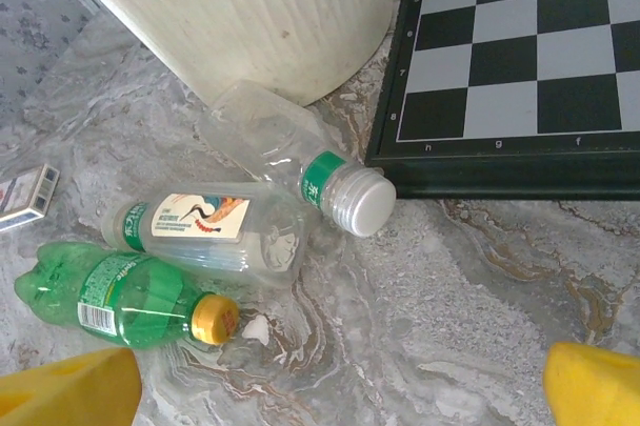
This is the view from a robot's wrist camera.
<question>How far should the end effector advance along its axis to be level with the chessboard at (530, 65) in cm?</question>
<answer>19.3 cm.</answer>
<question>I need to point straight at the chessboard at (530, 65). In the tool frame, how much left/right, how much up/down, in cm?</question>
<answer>Right: 11.7 cm, up: 4.6 cm.</answer>
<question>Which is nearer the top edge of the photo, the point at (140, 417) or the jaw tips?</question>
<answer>The jaw tips.</answer>
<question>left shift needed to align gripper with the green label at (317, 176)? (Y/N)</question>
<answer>Y.</answer>
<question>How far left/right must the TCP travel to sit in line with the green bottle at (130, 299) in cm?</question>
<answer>Left: 13.0 cm.</answer>
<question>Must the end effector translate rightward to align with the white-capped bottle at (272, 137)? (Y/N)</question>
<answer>N.</answer>
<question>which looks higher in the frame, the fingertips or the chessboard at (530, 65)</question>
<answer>The chessboard at (530, 65).</answer>
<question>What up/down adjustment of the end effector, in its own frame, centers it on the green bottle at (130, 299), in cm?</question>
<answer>Down: 8.6 cm.</answer>
